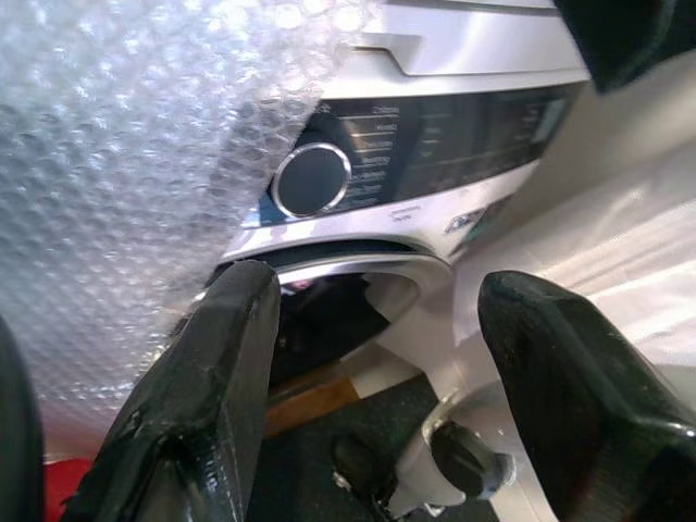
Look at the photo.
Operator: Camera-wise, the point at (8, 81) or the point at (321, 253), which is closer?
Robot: The point at (8, 81) is closer to the camera.
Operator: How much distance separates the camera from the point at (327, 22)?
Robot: It's 0.149 meters away.
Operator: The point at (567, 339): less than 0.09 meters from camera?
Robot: yes
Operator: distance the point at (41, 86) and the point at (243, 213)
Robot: About 0.104 meters.
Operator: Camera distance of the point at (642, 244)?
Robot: Around 0.440 meters.
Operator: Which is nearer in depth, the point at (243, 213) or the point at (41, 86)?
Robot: I'd say the point at (41, 86).
